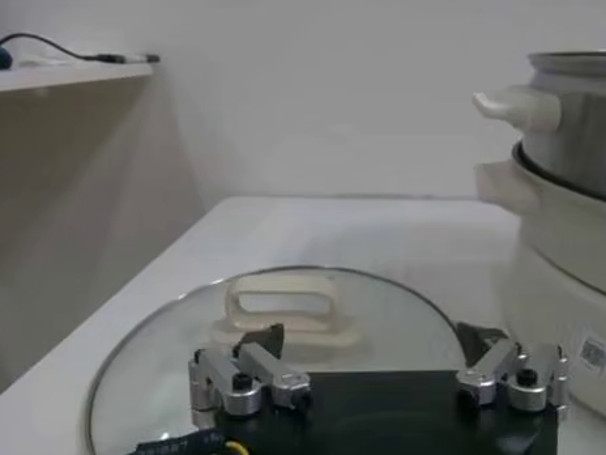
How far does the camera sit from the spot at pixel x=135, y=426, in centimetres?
29.1

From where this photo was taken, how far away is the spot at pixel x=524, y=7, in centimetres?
53.1

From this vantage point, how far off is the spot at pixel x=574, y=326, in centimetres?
25.2

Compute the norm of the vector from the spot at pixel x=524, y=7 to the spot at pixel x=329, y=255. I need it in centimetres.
41.2

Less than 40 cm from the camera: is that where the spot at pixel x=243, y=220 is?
no

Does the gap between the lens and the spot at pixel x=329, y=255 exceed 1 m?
no

